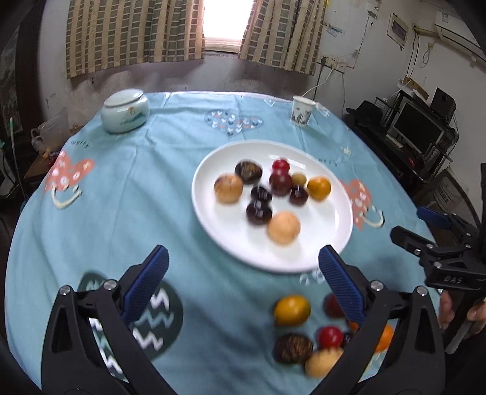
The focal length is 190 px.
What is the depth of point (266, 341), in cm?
15.4
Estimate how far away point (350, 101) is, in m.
1.14
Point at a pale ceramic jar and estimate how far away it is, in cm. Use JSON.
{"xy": [125, 110], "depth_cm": 33.9}
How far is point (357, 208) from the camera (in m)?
0.32
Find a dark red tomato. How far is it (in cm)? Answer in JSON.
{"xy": [330, 338], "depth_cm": 14.0}
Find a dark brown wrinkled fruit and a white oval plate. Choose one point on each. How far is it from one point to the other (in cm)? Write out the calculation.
Dark brown wrinkled fruit: pixel (248, 170), depth ≈ 29.5 cm
White oval plate: pixel (326, 222), depth ≈ 27.8 cm
Offset in the image plane ≈ 15.1 cm
Depth offset = 29.5 - 27.8 = 1.7 cm
Distance = sqrt(offset in the image plane^2 + depth offset^2) = sqrt(15.1^2 + 1.7^2) = 15.2 cm
